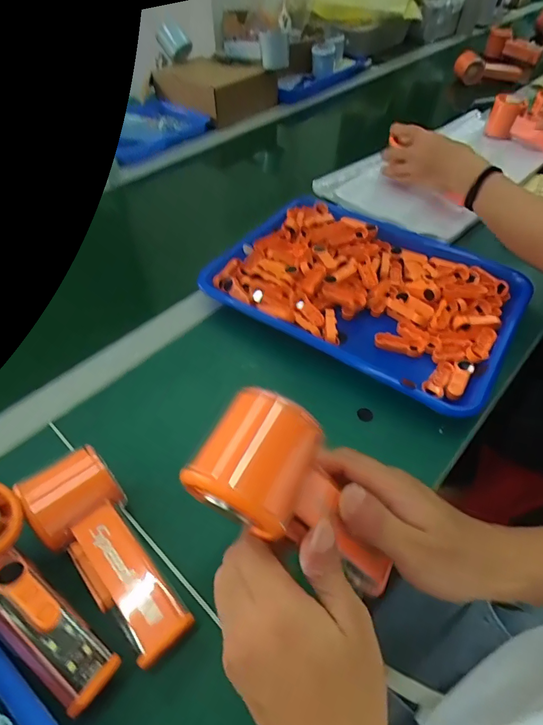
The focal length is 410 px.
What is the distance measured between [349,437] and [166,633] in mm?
242

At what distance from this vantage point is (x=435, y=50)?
38.90 inches

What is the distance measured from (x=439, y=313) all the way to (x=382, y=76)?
31.10 inches

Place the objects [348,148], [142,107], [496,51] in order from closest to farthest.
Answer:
1. [142,107]
2. [496,51]
3. [348,148]

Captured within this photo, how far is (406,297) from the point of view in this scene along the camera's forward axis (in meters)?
0.478

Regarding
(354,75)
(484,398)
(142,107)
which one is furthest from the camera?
(354,75)

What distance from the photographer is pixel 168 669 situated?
276 mm

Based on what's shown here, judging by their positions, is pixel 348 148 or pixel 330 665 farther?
pixel 348 148

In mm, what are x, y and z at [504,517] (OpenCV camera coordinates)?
(445, 296, 791)

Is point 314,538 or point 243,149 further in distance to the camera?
point 243,149

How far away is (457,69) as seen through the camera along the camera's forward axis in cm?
96.1

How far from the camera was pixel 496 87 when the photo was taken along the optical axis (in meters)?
1.024

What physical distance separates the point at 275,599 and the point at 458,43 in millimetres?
1257

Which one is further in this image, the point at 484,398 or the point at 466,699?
the point at 484,398

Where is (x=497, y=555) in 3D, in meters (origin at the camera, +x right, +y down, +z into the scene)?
(0.126, 0.108, 0.232)

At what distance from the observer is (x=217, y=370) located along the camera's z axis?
435 millimetres

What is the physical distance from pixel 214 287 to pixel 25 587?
324 mm

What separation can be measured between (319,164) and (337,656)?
4.617 feet

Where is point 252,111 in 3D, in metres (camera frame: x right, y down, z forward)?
(-0.036, -0.471, 0.779)

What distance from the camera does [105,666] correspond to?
244mm

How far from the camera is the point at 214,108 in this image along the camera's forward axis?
0.727m

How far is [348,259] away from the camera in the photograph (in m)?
0.518

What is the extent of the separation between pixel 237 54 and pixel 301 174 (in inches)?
25.24
